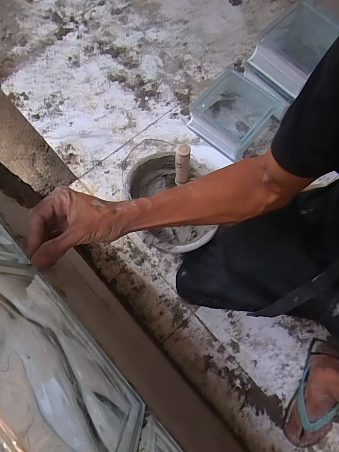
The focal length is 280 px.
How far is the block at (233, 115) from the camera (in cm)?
82.5
